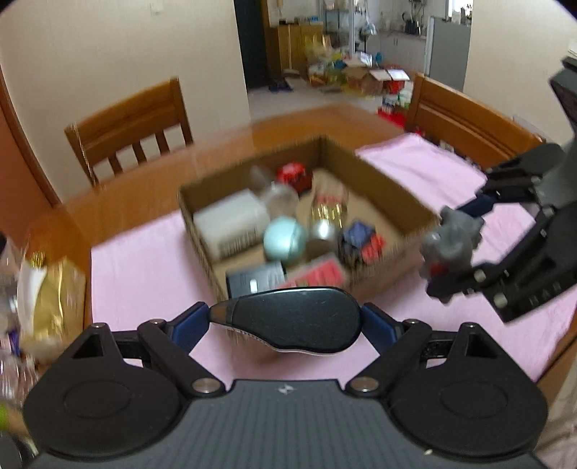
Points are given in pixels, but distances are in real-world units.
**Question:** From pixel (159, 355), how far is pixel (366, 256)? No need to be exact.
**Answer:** It comes to 0.25 metres.

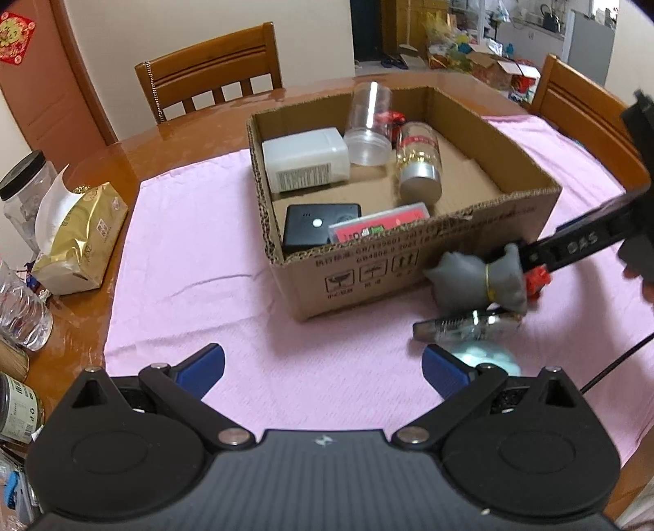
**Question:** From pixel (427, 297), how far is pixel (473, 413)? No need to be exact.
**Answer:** It comes to 0.18 metres.

